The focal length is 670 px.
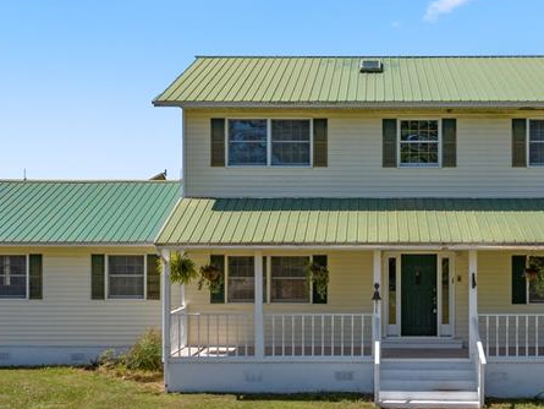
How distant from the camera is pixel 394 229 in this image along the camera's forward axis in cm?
1356

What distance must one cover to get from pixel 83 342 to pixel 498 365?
391 inches

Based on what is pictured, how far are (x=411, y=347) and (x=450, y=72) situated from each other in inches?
295

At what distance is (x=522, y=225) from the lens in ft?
44.0

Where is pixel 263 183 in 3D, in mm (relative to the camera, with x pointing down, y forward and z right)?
(-491, 15879, -163)

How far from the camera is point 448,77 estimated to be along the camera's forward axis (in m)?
17.0

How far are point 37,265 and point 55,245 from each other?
0.89 m

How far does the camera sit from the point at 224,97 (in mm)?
15882

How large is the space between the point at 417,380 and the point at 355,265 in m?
3.29

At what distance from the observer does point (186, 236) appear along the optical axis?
1381cm

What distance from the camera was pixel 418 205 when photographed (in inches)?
585

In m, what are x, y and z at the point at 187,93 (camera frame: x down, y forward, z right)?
(-2.55, 16.13, -1.90)

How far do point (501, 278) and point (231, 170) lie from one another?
265 inches

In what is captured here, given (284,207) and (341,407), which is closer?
(341,407)

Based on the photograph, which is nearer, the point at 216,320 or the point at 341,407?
the point at 341,407

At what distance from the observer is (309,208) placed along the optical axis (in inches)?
589

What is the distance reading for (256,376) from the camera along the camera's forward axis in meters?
13.6

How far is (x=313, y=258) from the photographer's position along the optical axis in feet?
49.5

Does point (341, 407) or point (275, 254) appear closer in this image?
point (341, 407)

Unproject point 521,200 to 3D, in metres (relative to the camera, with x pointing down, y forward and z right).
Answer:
(-0.12, 14.89, 5.75)

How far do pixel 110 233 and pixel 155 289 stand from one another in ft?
5.74
